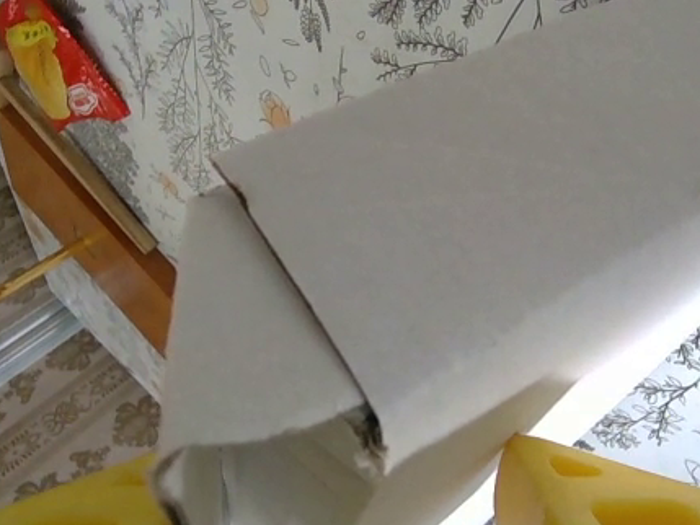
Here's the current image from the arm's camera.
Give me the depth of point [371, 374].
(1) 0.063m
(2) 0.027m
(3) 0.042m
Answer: 1
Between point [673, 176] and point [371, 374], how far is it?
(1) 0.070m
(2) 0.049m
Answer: 2
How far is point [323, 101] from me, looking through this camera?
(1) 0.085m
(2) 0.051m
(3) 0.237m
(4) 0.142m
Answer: 3
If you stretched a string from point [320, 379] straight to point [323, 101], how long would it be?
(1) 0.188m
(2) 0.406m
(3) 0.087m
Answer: 1
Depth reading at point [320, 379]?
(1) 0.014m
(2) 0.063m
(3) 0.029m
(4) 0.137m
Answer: 2
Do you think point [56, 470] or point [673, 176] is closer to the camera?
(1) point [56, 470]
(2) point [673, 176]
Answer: 2
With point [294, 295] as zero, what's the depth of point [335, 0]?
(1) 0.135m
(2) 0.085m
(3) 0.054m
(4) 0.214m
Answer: 1
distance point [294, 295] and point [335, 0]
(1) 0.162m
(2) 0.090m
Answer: 1
